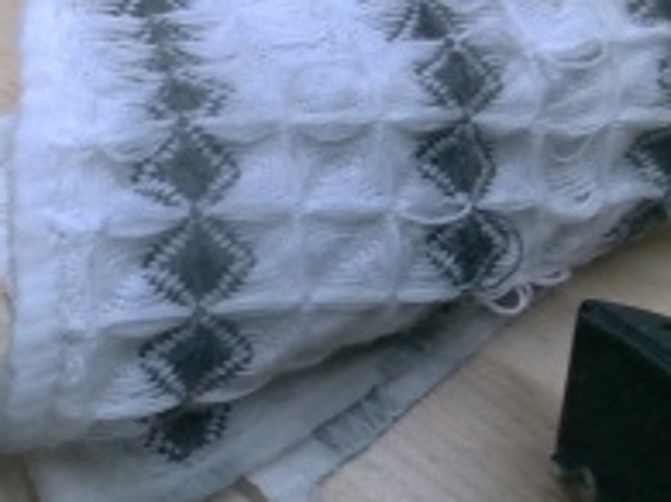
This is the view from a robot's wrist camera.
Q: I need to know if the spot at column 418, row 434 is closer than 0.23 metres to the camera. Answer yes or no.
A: yes
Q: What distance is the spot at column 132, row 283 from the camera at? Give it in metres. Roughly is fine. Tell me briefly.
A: Looks like 0.07 metres.
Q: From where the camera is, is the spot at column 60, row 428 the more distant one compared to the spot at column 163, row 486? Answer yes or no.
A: no
